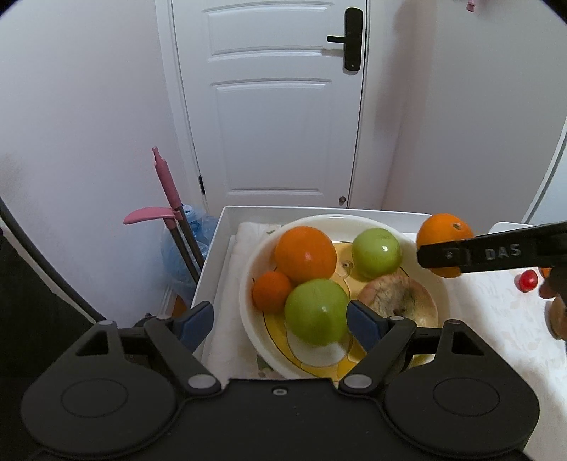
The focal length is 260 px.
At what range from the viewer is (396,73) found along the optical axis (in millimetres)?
843

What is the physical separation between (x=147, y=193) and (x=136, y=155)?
0.160 m

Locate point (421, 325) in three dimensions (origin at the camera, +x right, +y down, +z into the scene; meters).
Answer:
(0.104, 0.060, 0.170)

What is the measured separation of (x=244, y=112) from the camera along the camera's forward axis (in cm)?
103.7

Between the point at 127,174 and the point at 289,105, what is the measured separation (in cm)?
69.7

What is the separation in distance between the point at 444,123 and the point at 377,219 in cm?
63.9

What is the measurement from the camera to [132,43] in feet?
1.980

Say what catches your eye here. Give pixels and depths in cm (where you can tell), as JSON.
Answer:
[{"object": "red tomato", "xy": [528, 279]}, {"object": "large orange", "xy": [305, 254], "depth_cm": 23.6}, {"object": "green apple", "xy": [316, 310], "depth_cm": 19.5}, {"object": "small mandarin", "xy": [271, 290], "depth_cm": 22.2}]

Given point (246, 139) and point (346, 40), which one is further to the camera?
point (246, 139)

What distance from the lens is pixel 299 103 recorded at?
39.15 inches

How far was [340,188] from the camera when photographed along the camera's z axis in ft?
4.262

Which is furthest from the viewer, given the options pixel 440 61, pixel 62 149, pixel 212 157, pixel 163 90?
pixel 212 157

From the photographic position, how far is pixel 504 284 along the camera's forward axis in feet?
0.844

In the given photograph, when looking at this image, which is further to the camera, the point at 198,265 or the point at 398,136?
the point at 398,136

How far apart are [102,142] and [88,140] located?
6.9 cm

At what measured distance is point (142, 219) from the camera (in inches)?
16.93

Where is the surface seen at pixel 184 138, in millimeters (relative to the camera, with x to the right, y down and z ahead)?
(-447, -493, 1111)

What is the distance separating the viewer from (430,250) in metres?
0.178
